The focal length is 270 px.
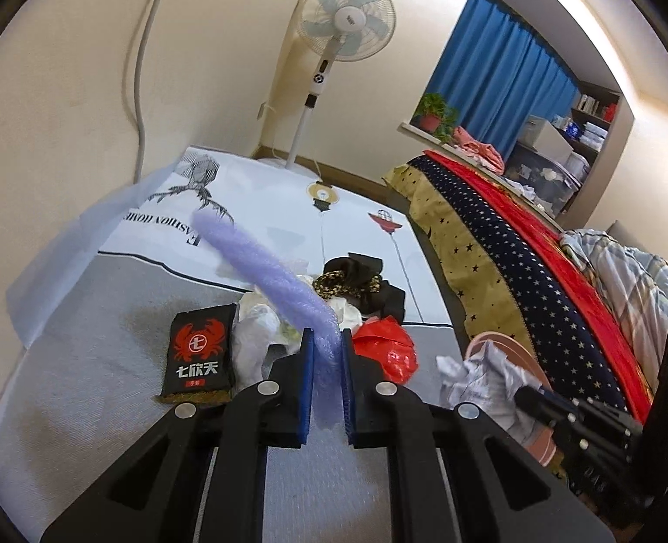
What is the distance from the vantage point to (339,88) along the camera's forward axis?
1206 mm

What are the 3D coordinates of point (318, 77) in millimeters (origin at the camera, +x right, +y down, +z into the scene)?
(-68, -891, 1000)

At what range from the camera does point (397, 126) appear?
54.34 inches

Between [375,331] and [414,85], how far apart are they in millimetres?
1516

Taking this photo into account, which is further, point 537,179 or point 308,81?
point 537,179

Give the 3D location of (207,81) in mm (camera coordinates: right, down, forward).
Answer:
(-241, -366, 381)

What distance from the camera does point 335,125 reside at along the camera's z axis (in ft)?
4.433

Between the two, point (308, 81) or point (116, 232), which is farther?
point (308, 81)

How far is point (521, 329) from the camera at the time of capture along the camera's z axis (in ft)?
1.419

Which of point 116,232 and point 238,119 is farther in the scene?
point 238,119

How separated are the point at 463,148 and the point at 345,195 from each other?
1519 millimetres

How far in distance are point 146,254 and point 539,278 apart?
2.123ft

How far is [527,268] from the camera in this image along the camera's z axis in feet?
1.503

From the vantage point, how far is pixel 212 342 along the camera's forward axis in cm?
18.7

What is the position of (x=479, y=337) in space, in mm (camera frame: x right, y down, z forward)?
(223, 100, 362)

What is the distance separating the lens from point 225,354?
7.10 inches

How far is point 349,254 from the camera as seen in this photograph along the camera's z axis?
1.299 ft

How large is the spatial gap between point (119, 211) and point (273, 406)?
13.34 inches

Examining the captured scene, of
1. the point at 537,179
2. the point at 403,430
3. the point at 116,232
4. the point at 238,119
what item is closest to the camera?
the point at 403,430

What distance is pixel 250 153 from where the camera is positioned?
1233 millimetres

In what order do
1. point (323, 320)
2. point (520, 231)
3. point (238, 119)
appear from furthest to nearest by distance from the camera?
point (238, 119) → point (520, 231) → point (323, 320)

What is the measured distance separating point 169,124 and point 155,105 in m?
0.067
